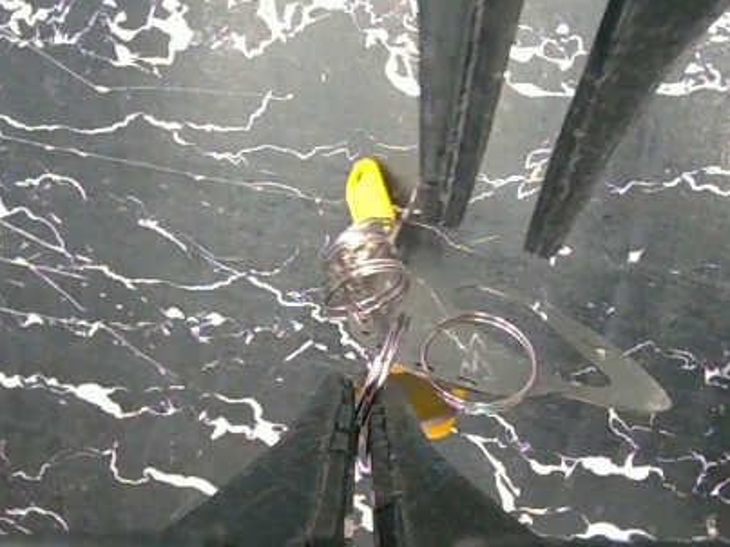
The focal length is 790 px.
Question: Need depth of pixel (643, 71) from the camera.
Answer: It's about 3.6 in away.

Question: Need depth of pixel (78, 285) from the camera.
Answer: It's about 15.8 in away.

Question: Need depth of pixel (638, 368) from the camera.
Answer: It's about 13.3 in away.

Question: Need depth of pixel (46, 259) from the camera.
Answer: It's about 15.9 in away.

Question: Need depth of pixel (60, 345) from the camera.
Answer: It's about 16.2 in away.

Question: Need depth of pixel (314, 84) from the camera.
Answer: It's about 13.8 in away.

